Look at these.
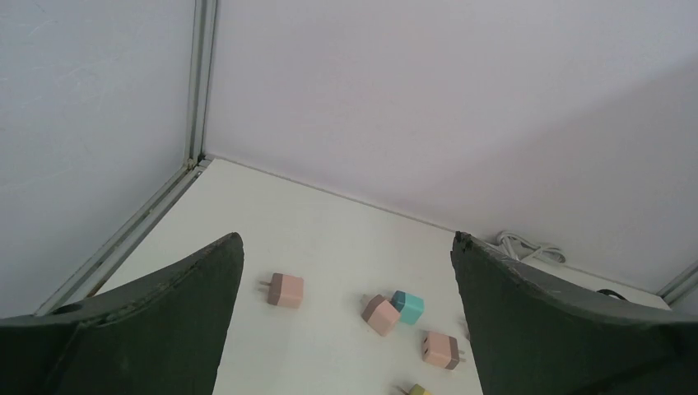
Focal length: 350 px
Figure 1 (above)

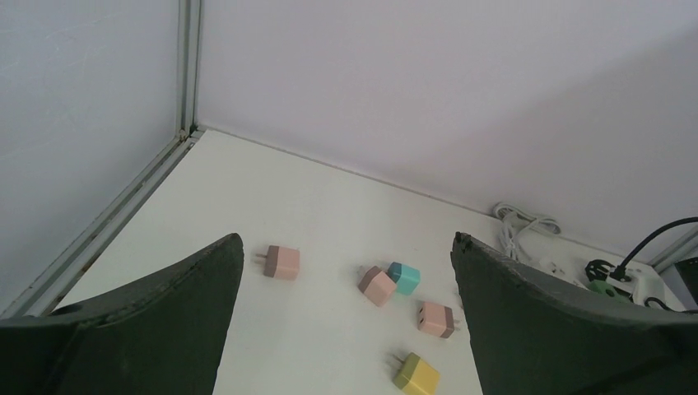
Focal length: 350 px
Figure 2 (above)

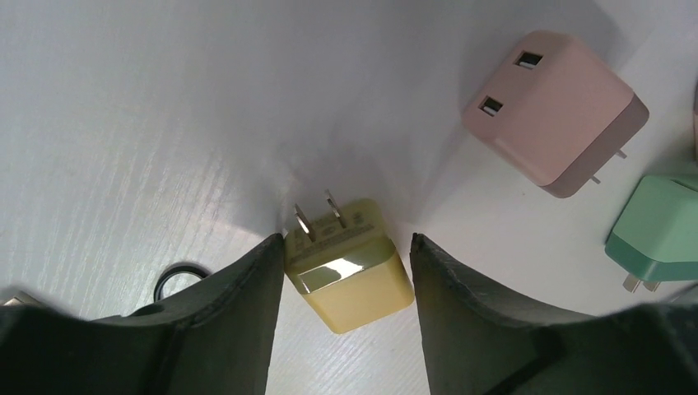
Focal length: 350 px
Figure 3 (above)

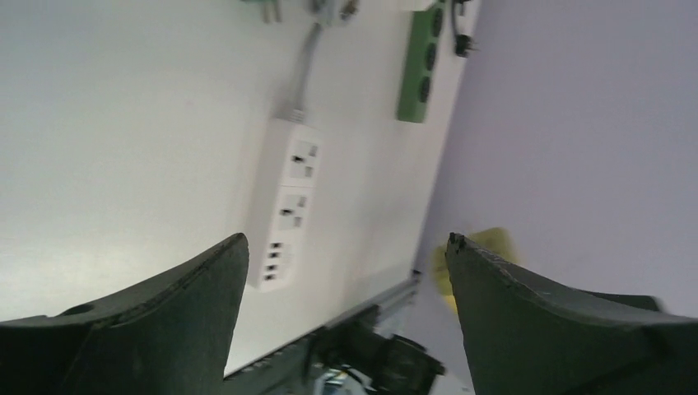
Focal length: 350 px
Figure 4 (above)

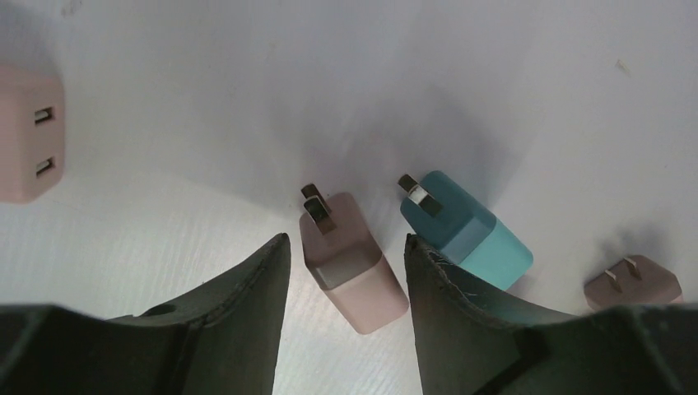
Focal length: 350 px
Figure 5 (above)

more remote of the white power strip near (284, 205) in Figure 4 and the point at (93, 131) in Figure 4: white power strip near (284, 205) in Figure 4
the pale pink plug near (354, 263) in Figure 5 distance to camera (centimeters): 12.1
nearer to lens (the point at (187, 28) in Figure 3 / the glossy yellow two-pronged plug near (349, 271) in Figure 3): point at (187, 28) in Figure 3
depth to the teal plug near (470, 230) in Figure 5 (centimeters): 13.2
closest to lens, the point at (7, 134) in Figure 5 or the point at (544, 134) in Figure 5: point at (7, 134) in Figure 5
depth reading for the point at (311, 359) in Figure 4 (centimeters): 49.2
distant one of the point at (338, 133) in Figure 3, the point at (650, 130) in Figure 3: point at (650, 130) in Figure 3
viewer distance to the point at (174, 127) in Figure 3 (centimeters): 12.0
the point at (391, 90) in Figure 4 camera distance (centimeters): 48.7
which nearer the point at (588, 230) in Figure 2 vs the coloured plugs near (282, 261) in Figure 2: coloured plugs near (282, 261) in Figure 2
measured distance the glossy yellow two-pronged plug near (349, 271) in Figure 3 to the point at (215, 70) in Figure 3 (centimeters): 8.4
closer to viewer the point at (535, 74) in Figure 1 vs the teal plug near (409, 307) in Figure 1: teal plug near (409, 307) in Figure 1
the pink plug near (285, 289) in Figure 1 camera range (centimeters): 49.0
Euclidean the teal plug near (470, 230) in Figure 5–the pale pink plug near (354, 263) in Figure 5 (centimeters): 4.6
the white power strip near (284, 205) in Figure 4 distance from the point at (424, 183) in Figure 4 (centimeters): 43.2
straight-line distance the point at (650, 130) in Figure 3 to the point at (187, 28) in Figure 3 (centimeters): 18.5
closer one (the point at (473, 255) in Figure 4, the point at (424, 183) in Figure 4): point at (473, 255) in Figure 4
